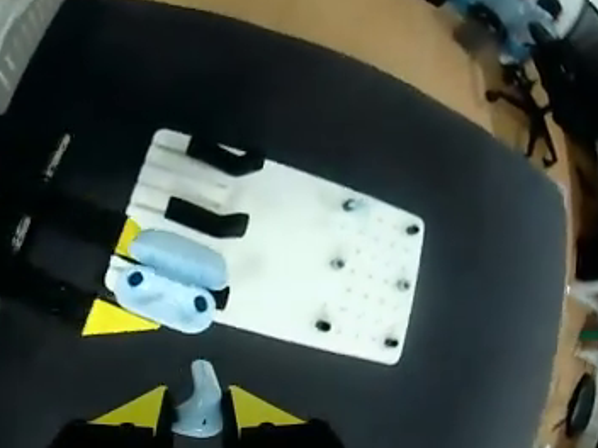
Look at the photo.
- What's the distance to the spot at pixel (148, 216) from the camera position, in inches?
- 11.7 in
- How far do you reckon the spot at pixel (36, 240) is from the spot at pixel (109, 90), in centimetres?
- 16.9 cm
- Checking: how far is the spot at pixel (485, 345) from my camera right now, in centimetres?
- 40.0 cm
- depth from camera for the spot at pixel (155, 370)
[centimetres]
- 27.5 cm
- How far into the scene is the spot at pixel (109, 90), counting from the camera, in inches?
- 12.4 in
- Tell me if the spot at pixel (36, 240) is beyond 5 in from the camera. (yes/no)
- yes
